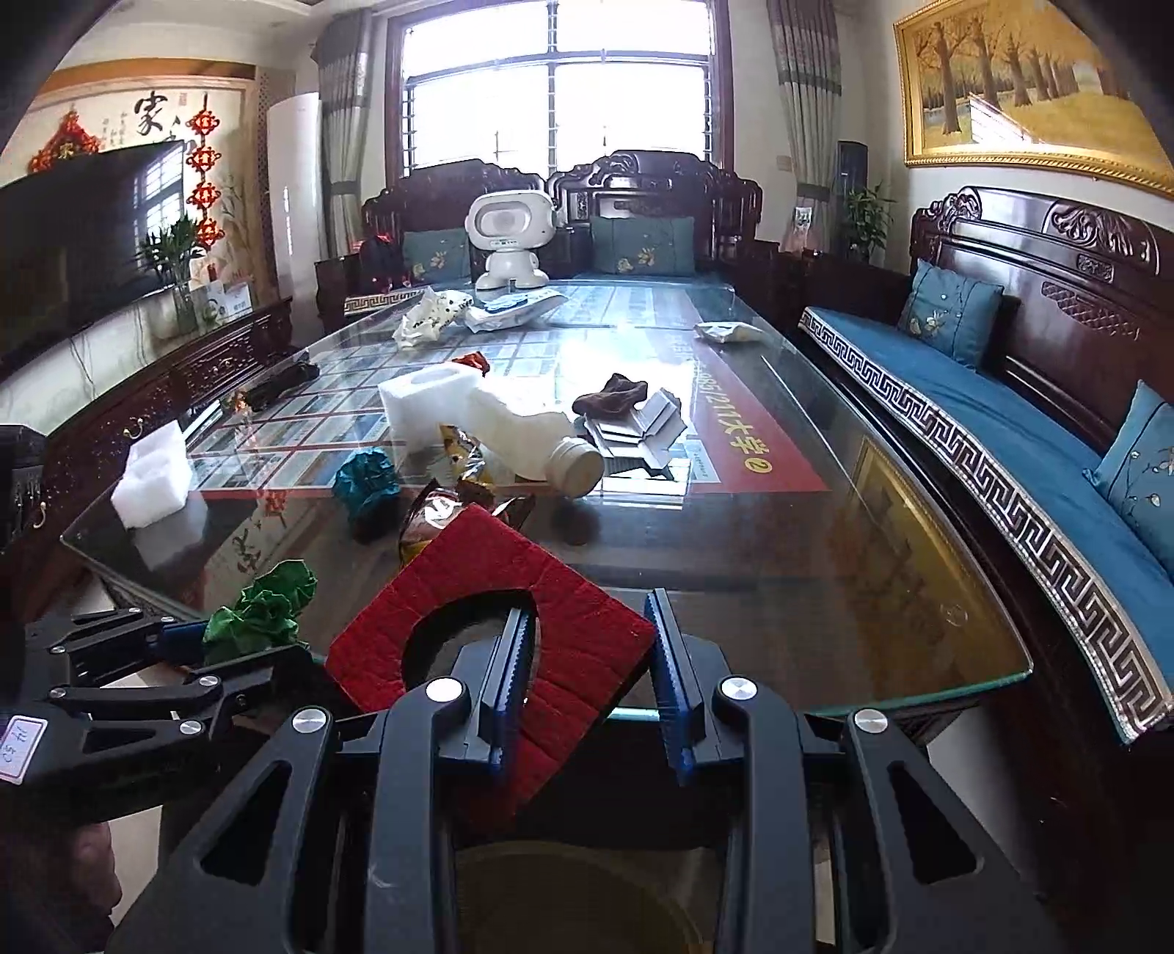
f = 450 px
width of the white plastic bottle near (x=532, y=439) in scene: 5.3 centimetres
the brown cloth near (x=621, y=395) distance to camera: 42.6 centimetres
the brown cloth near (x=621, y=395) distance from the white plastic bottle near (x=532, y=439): 13.8 centimetres
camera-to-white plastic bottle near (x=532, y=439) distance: 32.3 centimetres
